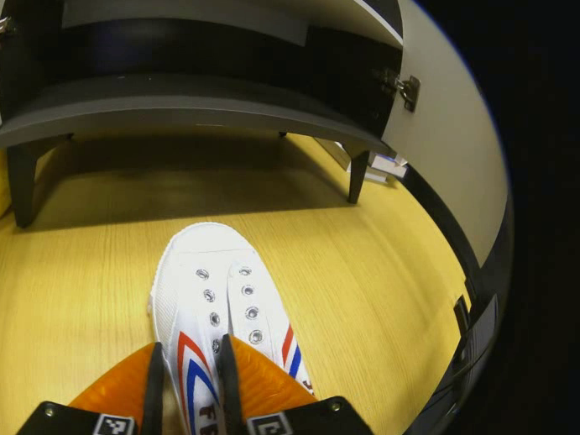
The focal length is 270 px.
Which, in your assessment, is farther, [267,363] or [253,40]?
[253,40]

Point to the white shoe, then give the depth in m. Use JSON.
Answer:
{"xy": [220, 322], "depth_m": 0.144}

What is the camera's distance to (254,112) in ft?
0.717

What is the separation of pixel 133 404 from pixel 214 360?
63 millimetres

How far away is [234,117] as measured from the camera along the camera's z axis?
0.685 feet

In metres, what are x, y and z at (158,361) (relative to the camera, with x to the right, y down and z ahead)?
(-0.056, 0.079, 0.099)

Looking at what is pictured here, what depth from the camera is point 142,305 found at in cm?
18.1

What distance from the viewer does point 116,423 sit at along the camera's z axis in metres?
0.044

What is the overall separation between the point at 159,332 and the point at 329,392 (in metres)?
0.157

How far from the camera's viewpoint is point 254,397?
0.261 ft

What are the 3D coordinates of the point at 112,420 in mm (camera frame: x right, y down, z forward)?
(-44, 71, 45)

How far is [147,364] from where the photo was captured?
0.093 metres

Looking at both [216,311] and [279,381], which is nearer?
[279,381]

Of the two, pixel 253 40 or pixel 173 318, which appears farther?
pixel 253 40

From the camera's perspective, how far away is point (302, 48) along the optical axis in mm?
403

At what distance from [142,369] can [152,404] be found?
0.027 m

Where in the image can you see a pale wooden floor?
(59, 304)

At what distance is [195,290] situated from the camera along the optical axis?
15.2 cm
